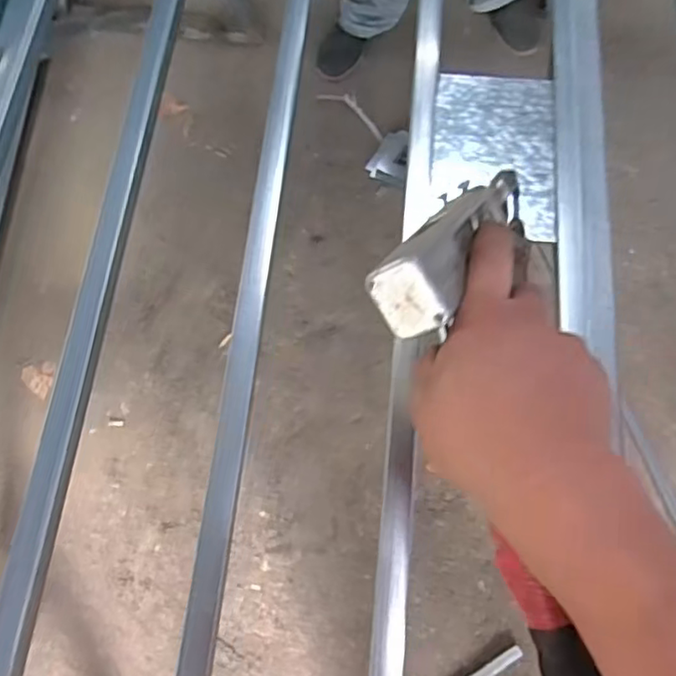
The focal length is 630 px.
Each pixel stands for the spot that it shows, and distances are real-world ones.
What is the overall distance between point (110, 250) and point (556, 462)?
0.370 metres

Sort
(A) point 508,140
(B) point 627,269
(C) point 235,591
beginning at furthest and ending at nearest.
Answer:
(B) point 627,269
(C) point 235,591
(A) point 508,140

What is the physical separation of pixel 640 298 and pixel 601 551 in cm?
127.0

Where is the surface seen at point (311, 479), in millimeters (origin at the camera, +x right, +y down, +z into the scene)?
(-53, 283, 1257)

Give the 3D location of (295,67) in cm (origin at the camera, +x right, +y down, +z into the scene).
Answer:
(-3.7, -23.6, 55.1)

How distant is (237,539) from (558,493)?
107.2cm

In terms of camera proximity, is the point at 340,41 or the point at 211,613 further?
the point at 340,41

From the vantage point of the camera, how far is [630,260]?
4.658 feet

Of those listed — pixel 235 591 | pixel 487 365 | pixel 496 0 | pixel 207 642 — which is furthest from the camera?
pixel 496 0

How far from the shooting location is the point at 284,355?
1.385 meters

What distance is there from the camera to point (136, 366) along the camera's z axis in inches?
55.02

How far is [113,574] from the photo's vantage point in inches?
48.27

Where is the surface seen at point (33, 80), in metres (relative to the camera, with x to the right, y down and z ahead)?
(-0.702, -0.592, 1.452)

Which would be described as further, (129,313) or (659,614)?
(129,313)

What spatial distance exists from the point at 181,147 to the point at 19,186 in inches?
15.09

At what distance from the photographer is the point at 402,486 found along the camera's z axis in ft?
1.408

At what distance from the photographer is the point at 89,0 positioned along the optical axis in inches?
65.25

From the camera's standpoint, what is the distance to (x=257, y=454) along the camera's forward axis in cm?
128.5

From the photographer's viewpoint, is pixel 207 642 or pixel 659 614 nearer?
pixel 659 614

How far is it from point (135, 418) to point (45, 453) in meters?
0.909

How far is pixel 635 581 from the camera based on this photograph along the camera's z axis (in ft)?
0.773

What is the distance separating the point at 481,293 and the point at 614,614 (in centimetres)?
15.2

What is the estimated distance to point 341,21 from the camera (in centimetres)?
155.6
